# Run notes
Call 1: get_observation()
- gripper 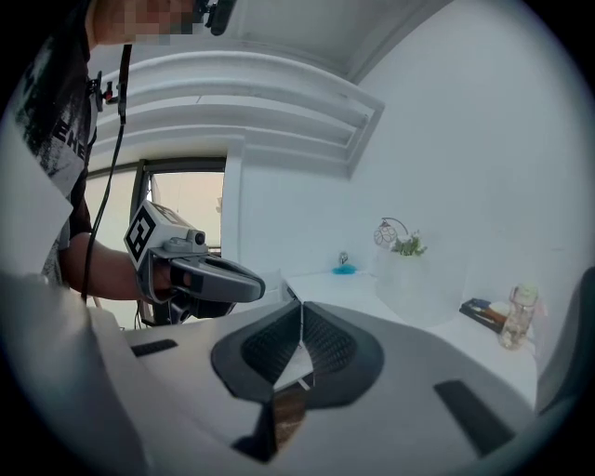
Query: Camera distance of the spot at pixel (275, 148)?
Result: 1.00 metres
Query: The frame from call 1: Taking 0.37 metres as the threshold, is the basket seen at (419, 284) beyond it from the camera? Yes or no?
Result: Yes
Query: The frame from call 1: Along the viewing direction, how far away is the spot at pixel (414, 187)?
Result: 0.64 metres
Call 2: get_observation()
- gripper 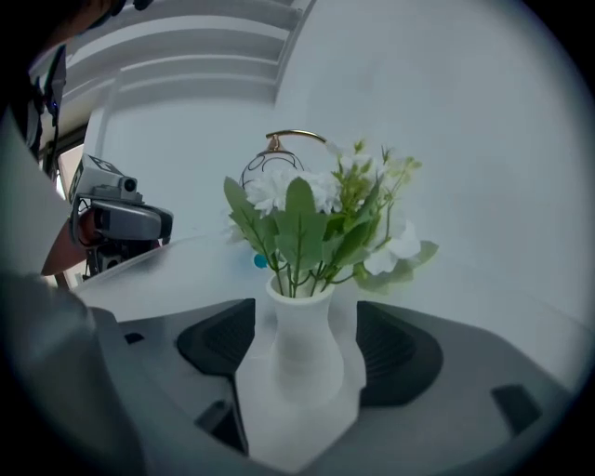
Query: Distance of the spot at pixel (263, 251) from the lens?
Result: 0.12 metres
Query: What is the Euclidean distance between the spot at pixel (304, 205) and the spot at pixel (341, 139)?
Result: 0.20 metres
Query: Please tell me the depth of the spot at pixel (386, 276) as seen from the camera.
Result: 0.10 metres
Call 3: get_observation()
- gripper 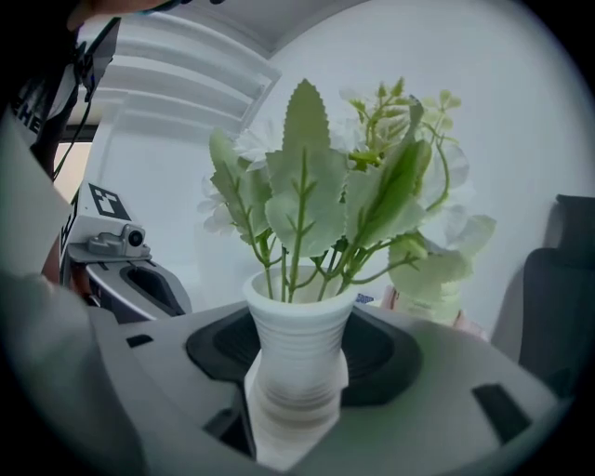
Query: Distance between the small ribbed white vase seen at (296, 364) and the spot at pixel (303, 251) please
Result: 0.07 metres
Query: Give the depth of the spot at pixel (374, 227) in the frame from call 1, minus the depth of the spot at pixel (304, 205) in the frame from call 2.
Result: 0.86 metres
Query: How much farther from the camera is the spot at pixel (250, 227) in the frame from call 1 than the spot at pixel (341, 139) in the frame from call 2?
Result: 0.73 metres
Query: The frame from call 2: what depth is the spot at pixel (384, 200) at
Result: 0.08 metres
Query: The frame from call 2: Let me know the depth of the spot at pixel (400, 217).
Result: 0.08 metres
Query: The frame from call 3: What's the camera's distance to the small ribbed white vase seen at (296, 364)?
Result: 0.07 metres
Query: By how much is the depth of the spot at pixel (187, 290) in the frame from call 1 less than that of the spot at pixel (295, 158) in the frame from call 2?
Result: 0.07 metres
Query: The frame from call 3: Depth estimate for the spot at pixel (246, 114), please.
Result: 0.90 metres
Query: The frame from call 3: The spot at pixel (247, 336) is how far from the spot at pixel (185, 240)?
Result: 1.02 metres
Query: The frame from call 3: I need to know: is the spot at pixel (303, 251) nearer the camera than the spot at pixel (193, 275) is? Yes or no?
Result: Yes
